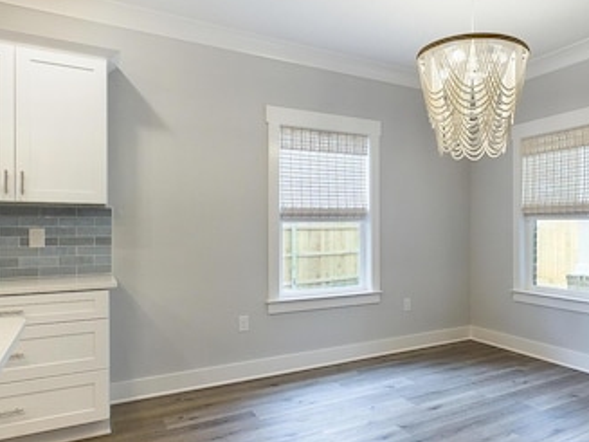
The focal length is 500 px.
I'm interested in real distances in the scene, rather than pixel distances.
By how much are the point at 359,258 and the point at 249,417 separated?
1.79 metres

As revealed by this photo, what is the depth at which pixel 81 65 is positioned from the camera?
3359mm

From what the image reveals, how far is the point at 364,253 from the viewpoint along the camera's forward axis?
4.58 m

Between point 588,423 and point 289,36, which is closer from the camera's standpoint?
point 588,423

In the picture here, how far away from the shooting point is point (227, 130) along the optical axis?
404 cm

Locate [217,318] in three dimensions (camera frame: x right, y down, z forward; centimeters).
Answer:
(-53, 73, 401)

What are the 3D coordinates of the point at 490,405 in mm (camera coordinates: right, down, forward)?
(1327, 1233, 3185)

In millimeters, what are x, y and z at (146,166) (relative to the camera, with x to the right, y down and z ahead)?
(-986, -393, 3824)

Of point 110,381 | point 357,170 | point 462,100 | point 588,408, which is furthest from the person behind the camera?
point 357,170

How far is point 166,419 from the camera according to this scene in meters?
3.40

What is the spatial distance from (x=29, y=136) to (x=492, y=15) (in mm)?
3053

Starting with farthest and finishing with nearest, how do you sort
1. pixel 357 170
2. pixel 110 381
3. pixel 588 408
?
1. pixel 357 170
2. pixel 110 381
3. pixel 588 408

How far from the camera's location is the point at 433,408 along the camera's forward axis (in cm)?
321

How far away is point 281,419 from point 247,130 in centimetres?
214

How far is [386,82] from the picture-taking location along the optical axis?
4.56 meters

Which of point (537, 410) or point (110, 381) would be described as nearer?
point (537, 410)

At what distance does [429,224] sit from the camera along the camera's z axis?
478 cm

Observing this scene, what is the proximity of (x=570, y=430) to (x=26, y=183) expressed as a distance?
11.5ft

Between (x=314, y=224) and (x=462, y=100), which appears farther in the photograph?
(x=314, y=224)

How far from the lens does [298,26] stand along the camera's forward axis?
376 centimetres

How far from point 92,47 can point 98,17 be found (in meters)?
0.48

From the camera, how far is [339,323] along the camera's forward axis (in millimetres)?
4404

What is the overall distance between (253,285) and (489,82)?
98.1 inches
